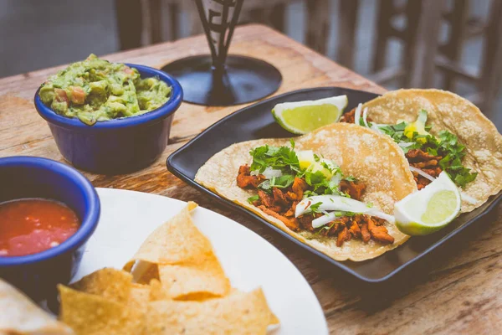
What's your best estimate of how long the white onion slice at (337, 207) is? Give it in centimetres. 5.7 centimeters
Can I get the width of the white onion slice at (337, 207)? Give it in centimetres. 1.4 centimeters
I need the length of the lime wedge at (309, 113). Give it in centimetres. 5.0 centimeters
